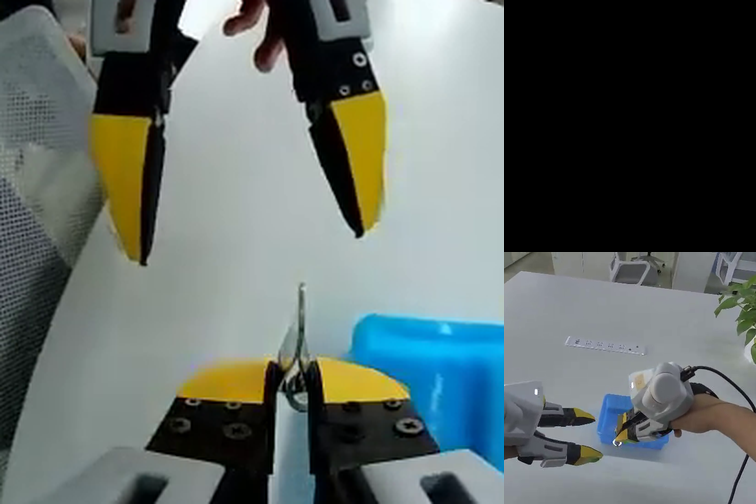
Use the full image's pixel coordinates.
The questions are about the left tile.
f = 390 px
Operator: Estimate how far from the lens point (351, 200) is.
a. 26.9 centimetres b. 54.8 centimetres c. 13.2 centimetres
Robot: c
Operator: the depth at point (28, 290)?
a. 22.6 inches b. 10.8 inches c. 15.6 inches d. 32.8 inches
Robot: b
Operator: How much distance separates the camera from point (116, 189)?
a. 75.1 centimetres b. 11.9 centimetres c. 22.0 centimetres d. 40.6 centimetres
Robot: b
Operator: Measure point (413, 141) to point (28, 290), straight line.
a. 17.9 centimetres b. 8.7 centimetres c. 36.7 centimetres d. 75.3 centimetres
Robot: c
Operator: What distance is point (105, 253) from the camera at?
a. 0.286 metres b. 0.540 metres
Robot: a
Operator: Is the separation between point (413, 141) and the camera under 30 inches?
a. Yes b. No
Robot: a
